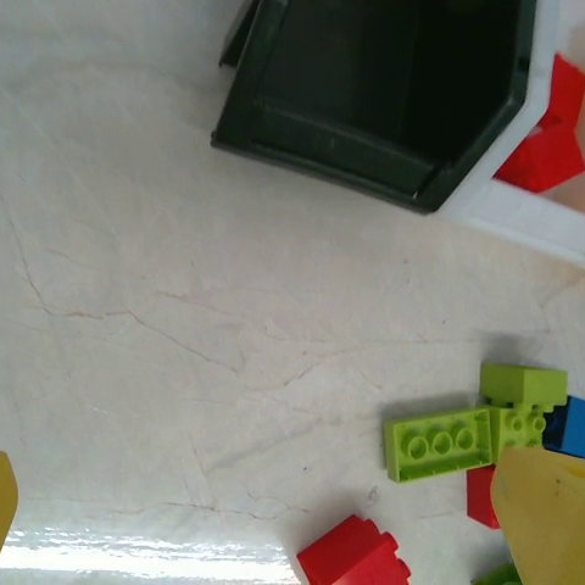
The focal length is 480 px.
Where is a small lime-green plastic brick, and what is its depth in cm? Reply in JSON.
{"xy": [449, 441], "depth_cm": 26.2}
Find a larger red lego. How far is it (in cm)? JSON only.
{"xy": [351, 555], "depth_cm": 22.8}
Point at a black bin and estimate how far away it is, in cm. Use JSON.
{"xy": [382, 98], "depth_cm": 26.9}
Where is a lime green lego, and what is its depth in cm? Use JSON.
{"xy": [517, 427], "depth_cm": 26.8}
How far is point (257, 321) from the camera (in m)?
0.243
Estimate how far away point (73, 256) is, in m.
0.216
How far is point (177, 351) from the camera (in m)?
0.229
